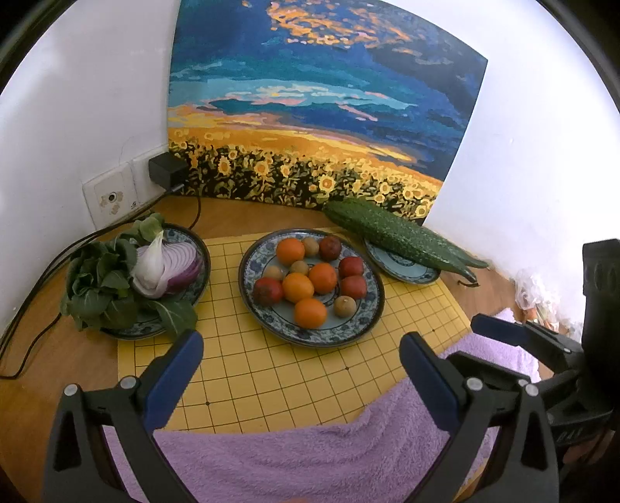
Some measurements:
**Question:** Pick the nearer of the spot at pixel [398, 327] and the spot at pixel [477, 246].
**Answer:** the spot at pixel [398, 327]

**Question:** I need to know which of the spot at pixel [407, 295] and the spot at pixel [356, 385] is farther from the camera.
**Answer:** the spot at pixel [407, 295]

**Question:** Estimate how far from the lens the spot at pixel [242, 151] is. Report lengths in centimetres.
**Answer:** around 33.5cm

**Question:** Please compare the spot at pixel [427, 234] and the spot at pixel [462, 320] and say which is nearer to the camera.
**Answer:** the spot at pixel [462, 320]

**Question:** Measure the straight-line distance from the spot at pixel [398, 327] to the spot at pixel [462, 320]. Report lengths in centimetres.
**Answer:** around 12.8cm

